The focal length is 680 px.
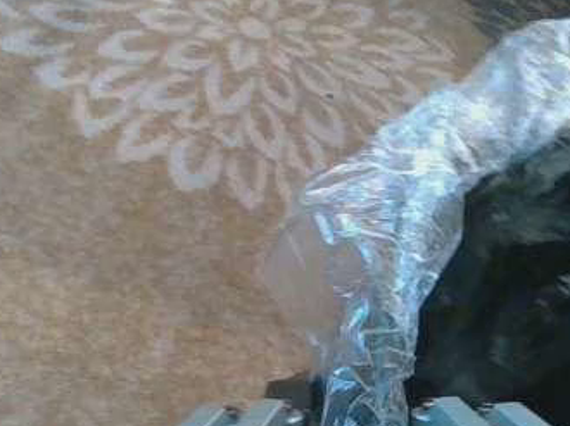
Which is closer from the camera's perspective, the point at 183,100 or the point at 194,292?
the point at 194,292

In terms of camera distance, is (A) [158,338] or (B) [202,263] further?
(B) [202,263]

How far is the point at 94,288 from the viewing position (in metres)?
0.445

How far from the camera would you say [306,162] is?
22.80 inches

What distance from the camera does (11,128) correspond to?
1.654 feet

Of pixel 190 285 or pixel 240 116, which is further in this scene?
pixel 240 116

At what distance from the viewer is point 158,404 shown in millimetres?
410

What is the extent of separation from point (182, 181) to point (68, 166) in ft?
0.272

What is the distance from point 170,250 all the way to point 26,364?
0.124 metres

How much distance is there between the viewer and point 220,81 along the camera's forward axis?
1.992ft

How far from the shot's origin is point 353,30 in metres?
0.723

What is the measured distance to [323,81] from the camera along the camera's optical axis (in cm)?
65.4

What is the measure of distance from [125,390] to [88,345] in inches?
1.45

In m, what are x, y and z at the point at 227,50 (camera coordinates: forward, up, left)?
(0.635, 0.149, 0.053)

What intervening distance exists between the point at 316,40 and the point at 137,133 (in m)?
0.239

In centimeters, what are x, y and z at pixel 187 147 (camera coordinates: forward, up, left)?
(54.8, 5.2, 7.7)

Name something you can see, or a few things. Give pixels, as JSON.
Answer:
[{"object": "crinkly clear bag", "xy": [444, 161]}]

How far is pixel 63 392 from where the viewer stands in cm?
39.7
